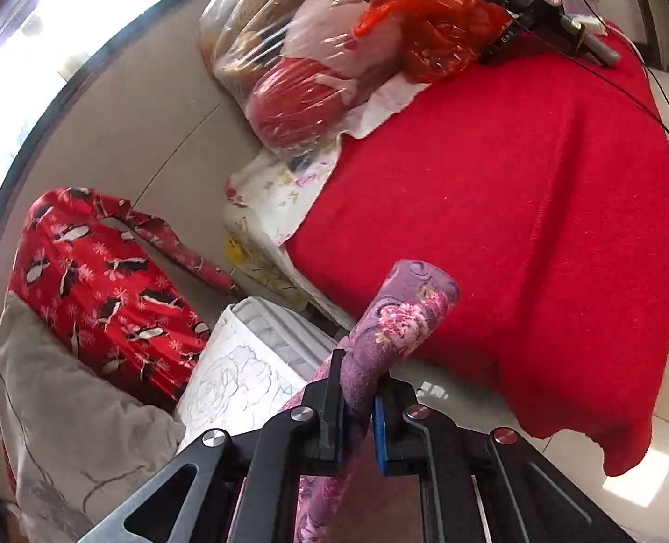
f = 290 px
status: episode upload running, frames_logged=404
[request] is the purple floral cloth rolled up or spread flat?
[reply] It's rolled up.
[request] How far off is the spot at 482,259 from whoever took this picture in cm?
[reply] 17.4 cm.
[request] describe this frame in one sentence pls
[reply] A dark two-jaw gripper holds a rolled purple floral cloth, with a red-covered surface, plastic bags, a penguin-print red fabric and a grey cushion around it on a tiled floor.
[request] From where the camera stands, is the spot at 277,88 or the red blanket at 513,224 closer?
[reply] The red blanket at 513,224.
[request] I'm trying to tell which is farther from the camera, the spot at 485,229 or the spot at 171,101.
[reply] The spot at 171,101.
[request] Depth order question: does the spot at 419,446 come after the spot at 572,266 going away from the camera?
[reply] No.
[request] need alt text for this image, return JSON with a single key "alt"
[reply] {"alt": "Robot gripper holding a rolled purple floral cloth near a red-covered surface and assorted fabrics"}
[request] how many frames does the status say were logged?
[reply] 404 frames
